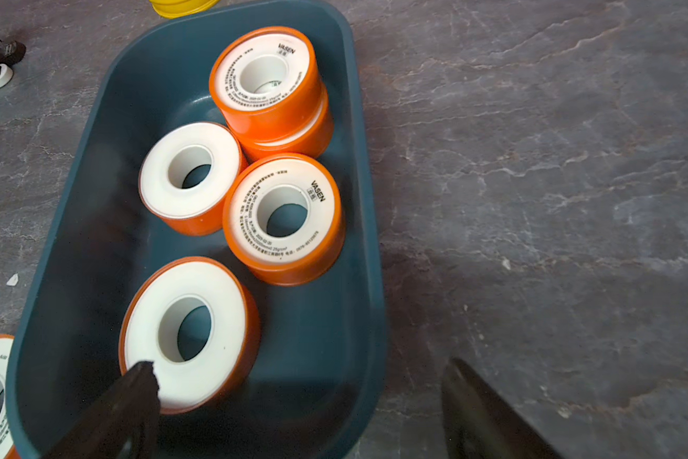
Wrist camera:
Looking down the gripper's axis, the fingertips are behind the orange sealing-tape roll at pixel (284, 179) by 5 in.
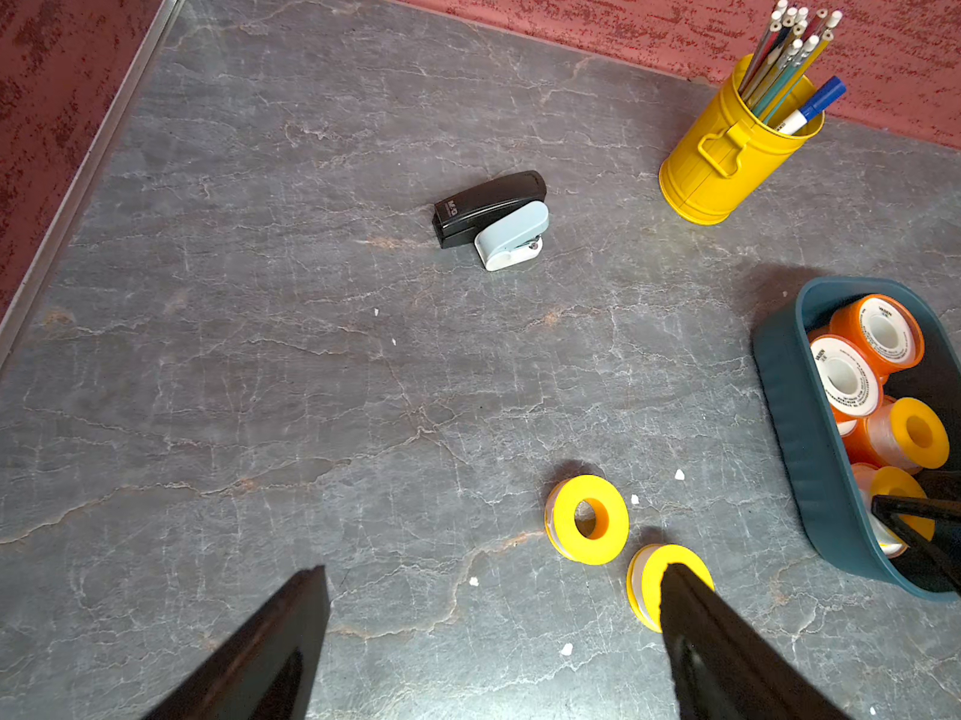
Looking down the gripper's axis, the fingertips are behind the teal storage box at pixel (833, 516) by 7 in.
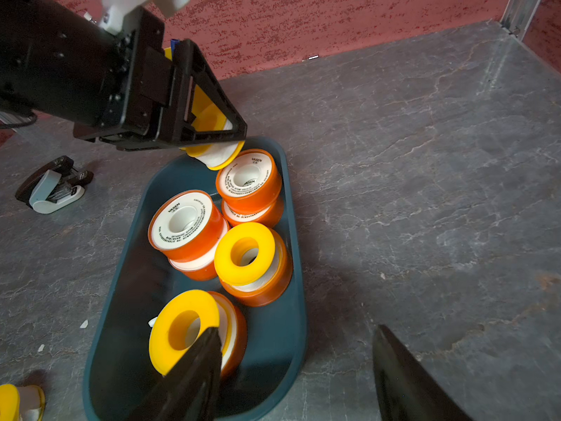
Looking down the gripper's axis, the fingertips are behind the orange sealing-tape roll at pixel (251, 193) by 6 in.
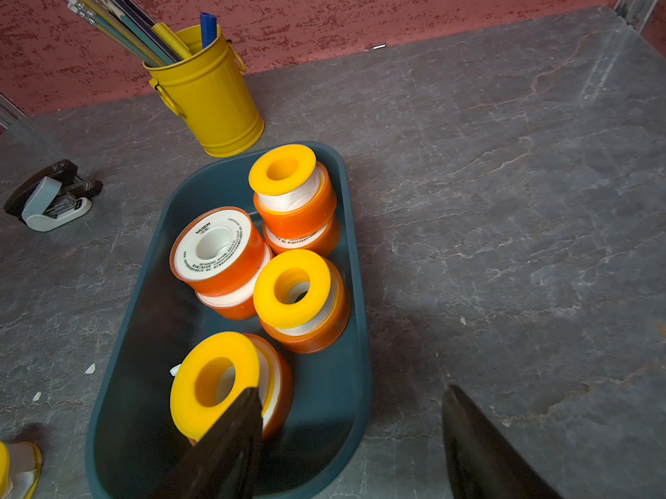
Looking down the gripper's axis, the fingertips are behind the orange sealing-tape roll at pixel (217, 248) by 6 in.
